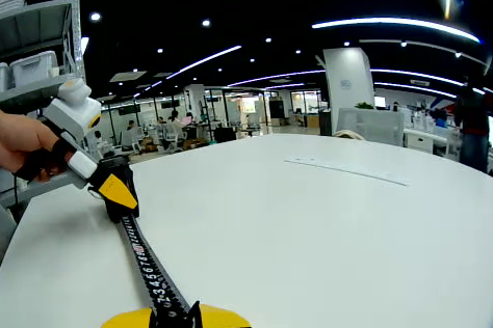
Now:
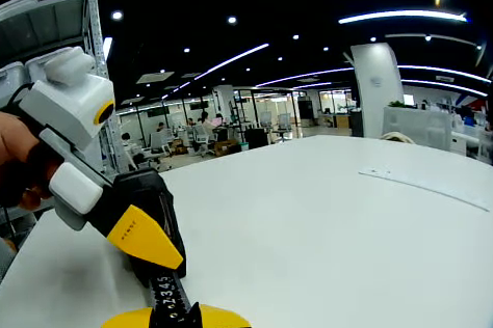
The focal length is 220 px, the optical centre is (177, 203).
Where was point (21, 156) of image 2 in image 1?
[48, 147]
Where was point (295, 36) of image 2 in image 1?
[268, 39]
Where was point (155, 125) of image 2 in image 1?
[126, 123]
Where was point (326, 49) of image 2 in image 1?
[298, 52]
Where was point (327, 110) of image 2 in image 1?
[298, 110]
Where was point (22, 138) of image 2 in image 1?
[49, 136]
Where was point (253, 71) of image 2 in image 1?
[225, 71]
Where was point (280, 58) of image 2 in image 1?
[252, 60]
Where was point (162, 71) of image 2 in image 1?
[135, 70]
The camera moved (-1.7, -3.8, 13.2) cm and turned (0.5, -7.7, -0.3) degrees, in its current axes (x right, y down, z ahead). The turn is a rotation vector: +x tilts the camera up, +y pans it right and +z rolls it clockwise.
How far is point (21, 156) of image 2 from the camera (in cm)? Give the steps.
Same point in image 1: (48, 147)
Lens distortion: too large to triangulate
Depth by eye ≈ 12.6 cm
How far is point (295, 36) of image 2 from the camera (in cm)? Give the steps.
Same point in image 1: (268, 39)
Lens distortion: too large to triangulate
Depth by eye ≈ 309.3 cm
